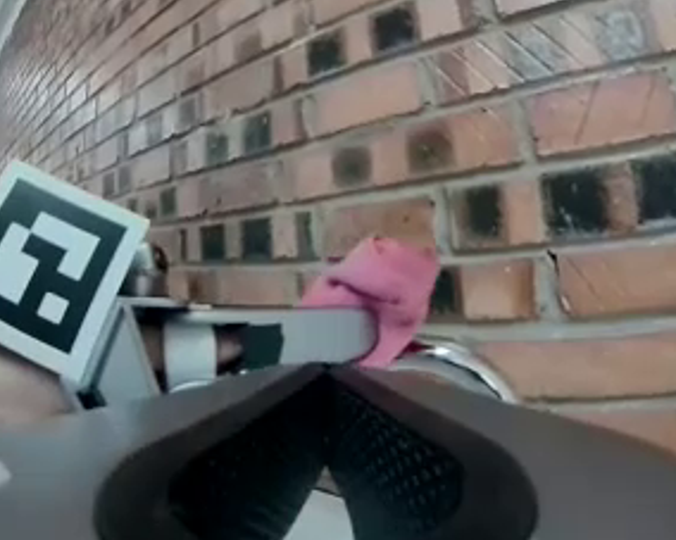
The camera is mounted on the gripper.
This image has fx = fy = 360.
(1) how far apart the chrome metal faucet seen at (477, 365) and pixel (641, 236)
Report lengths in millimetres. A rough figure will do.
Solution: 144
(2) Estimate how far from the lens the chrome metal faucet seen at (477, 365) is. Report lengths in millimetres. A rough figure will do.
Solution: 213
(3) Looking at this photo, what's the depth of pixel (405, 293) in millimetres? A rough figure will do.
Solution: 190
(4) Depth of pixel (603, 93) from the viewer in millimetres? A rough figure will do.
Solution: 202
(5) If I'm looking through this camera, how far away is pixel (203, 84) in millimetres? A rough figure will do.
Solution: 413
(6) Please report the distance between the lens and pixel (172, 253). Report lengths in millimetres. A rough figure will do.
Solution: 482
